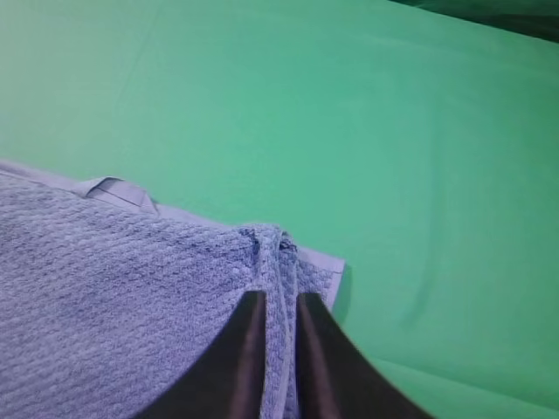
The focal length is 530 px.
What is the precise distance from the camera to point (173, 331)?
0.380 m

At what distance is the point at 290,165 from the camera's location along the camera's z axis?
18.31 inches

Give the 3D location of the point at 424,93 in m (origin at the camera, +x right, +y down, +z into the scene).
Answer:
(0.143, -0.121, 0.493)

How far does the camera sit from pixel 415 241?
0.438 metres

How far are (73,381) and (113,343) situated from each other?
0.114ft

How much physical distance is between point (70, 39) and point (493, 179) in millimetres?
411

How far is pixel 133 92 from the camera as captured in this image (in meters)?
0.491

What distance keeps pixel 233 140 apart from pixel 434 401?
270 millimetres

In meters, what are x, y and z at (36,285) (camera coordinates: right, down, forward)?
(-0.171, 0.045, 0.391)

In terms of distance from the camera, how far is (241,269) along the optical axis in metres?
0.386

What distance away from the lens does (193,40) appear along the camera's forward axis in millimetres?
515

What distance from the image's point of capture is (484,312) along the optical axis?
420 mm

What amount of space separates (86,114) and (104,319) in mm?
199

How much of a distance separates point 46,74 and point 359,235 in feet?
1.059

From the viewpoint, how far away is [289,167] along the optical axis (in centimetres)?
46.4

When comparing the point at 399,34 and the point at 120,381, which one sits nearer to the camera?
the point at 120,381

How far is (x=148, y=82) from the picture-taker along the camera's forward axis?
496 millimetres

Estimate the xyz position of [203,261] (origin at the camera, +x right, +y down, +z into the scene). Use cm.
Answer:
(-5.0, 2.7, 39.6)

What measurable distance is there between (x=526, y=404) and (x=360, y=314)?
138 mm

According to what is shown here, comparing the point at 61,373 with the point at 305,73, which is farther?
the point at 305,73
